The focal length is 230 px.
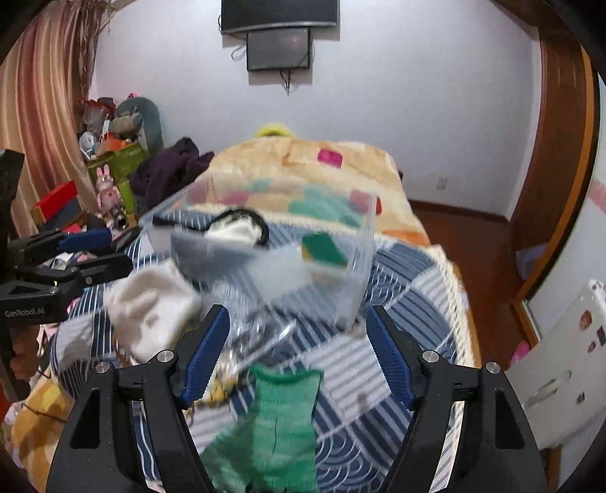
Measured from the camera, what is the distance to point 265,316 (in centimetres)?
20.2

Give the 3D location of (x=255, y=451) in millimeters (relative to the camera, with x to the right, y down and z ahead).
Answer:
(-25, 125, 106)

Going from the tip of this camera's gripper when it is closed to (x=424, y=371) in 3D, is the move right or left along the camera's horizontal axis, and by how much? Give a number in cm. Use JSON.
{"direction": "right", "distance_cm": 4.2}

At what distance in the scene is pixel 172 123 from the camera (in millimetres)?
1398

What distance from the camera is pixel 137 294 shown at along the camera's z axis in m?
0.161

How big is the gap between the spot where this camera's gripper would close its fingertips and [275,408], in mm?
73

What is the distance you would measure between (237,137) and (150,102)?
772 mm

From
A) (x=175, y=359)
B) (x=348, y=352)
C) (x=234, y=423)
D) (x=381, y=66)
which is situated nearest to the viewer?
(x=175, y=359)

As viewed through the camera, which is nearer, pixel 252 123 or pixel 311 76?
pixel 311 76

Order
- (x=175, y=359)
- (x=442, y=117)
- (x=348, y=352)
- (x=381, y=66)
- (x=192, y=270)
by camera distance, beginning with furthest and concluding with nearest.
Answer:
(x=442, y=117) → (x=381, y=66) → (x=192, y=270) → (x=348, y=352) → (x=175, y=359)

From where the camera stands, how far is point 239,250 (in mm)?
191

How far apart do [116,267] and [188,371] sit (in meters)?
0.115

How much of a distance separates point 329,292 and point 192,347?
0.131 meters

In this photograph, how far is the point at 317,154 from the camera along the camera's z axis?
0.746 m

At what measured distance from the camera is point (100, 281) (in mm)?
117

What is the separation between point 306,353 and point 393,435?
0.354 feet

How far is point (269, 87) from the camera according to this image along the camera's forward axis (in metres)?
1.231

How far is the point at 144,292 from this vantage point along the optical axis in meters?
0.167

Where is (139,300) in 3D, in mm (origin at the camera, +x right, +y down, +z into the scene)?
(-130, 40, 161)

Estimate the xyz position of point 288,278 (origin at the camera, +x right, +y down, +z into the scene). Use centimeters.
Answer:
(-0.6, 2.2, 19.4)

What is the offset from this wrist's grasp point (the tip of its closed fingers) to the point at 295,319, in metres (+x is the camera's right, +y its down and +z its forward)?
(-0.002, 0.029, 0.094)

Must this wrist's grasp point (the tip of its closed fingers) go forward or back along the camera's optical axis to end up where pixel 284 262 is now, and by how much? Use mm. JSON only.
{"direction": "forward", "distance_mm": 53}

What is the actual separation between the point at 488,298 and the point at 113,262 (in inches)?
59.28

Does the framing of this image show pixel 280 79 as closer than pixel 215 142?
Yes

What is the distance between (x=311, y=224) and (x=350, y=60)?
4.484 feet

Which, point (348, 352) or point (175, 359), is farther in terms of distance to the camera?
point (348, 352)

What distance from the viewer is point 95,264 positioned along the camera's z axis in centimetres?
11.9
